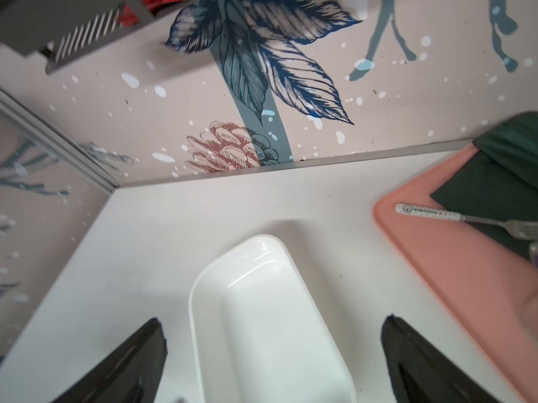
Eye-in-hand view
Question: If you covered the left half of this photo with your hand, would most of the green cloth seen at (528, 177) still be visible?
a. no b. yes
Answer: b

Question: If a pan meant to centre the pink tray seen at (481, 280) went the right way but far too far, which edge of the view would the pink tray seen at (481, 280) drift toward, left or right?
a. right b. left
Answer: b

